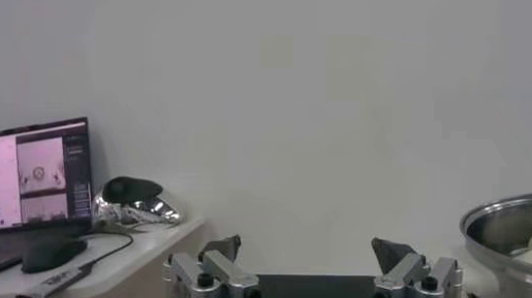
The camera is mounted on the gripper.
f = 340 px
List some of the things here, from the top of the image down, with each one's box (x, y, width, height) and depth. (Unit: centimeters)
- black plastic object: [102, 176, 61, 29]; 70.7 cm
- black computer mouse: [22, 237, 66, 36]; 52.6 cm

